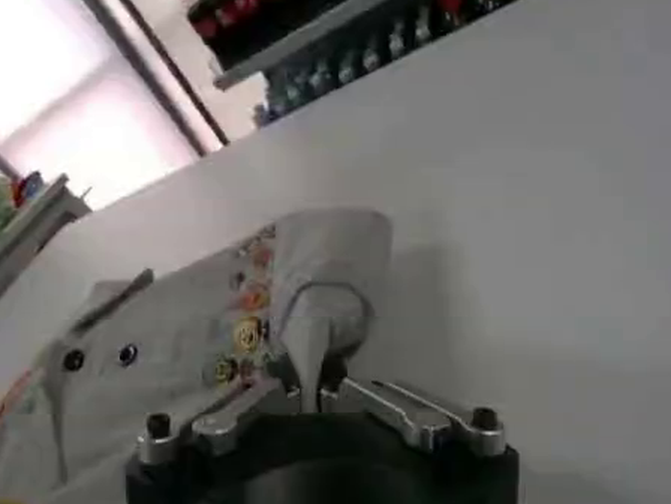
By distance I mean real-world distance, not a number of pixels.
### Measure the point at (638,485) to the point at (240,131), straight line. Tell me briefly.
Best guess: 223 centimeters.

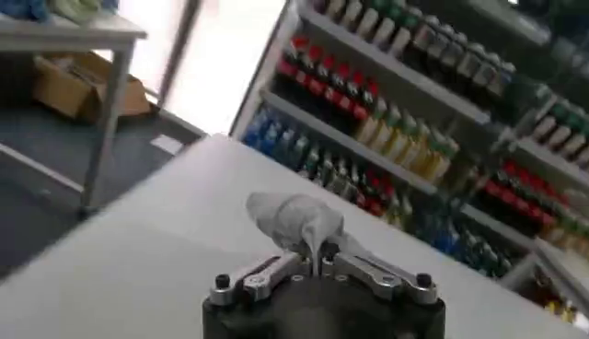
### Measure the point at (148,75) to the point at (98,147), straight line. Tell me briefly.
Best guess: 116 centimeters.

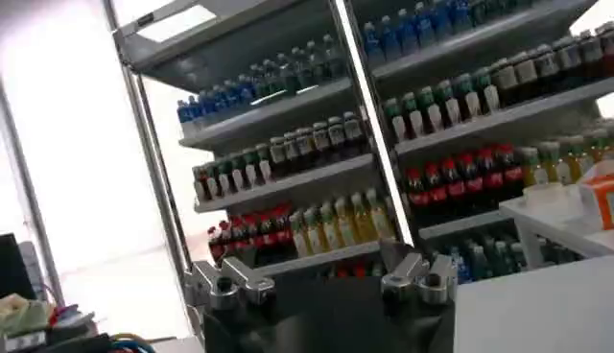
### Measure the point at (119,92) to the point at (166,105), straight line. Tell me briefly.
Best guess: 46 centimeters.

